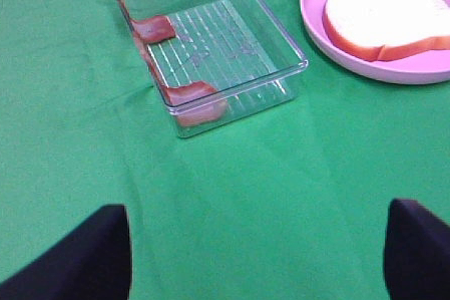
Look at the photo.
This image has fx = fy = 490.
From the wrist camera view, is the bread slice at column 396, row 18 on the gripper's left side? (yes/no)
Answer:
No.
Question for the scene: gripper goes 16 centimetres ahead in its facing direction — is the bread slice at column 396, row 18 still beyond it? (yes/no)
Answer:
Yes.
